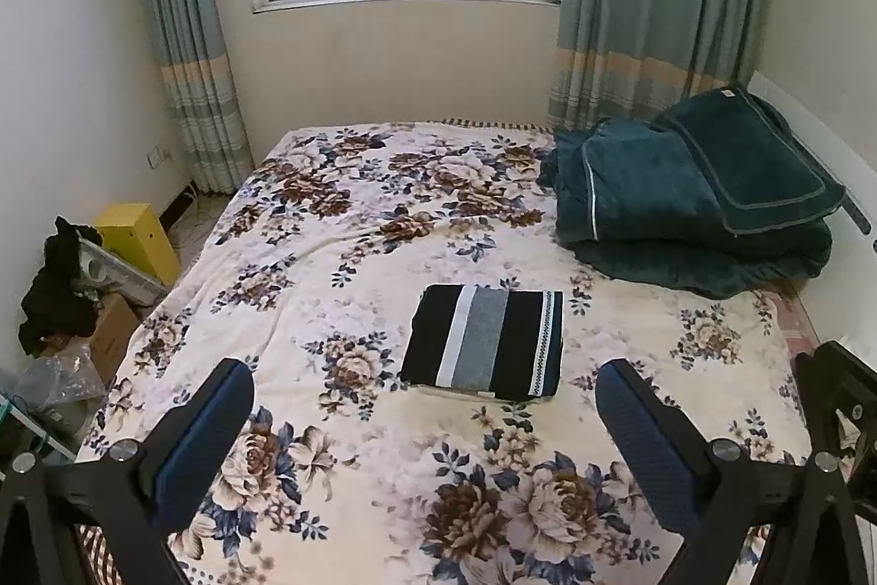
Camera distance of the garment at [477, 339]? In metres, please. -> 0.750 metres
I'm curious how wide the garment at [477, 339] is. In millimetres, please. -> 283 millimetres
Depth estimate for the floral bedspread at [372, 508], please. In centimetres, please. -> 59.3 centimetres
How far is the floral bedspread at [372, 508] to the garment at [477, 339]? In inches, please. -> 14.3 inches
